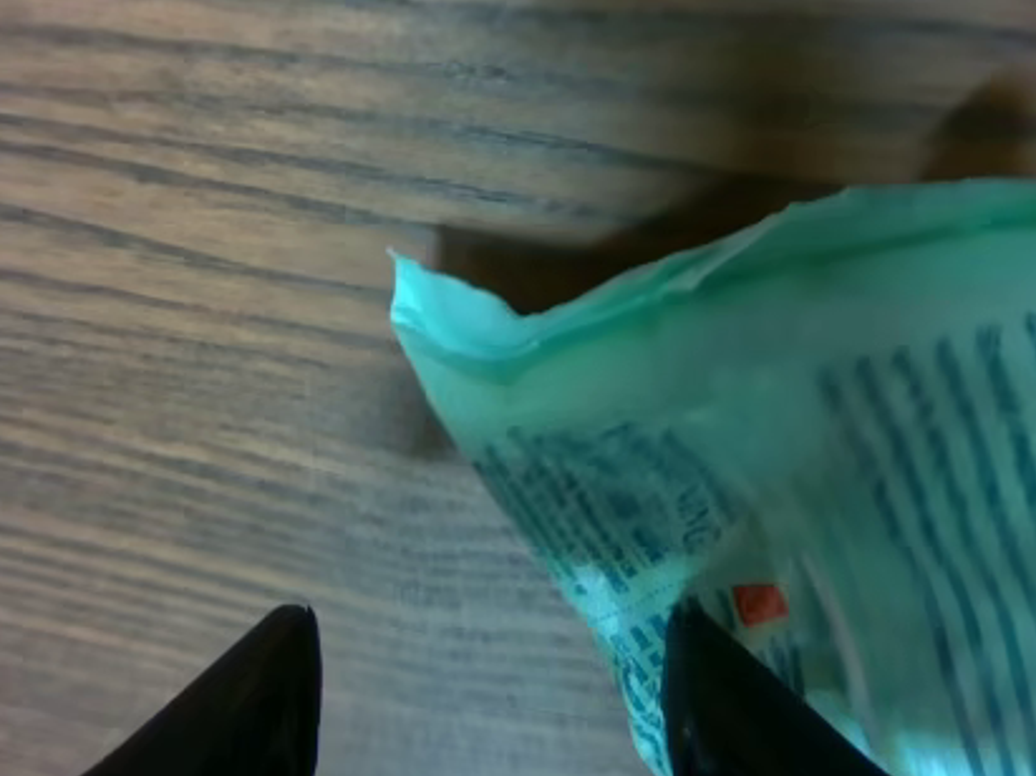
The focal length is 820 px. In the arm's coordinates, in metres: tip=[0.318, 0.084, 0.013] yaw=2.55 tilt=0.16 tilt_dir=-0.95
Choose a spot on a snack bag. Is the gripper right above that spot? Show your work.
Snack bag: pixel (913, 427)
Going straight down, the gripper lands at: (522, 539)
Error right in the picture ≈ 0.045 m
Error up in the picture ≈ 0.024 m
Picture right, in the arm's axes = (cos(yaw), sin(yaw)) = (cos(2.55), sin(2.55)) = (-0.830, 0.558)
Picture up, in the arm's axes = (-sin(yaw), cos(yaw)) = (-0.558, -0.830)
Move = error right × picture right + error up × picture up = 0.045 × (-0.830, 0.558) + 0.024 × (-0.558, -0.830) = (-0.051, 0.005) m
Target = tip + move = (0.318, 0.084) + (-0.051, 0.005) = (0.267, 0.089) m
Length of the move = √((-0.051)² + 0.005²) = 0.051 m
Lined up (within 0.02 m)? 0.051 ≥ 0.02, so no
